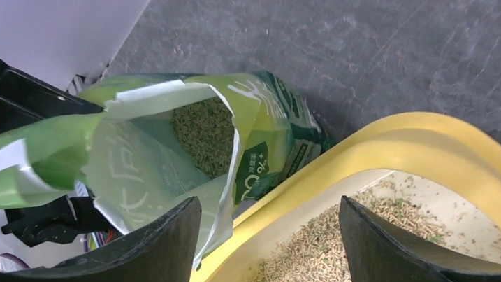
1. Is the litter box at pixel (415, 148) rightward of where the gripper currently is? Yes or no?
yes
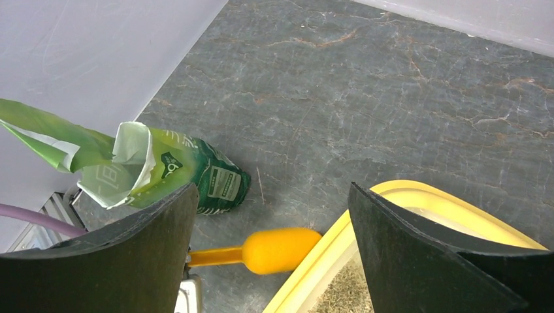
2. Is the green bag at pixel (137, 164) rightward of where the gripper currently is? Yes or no?
no
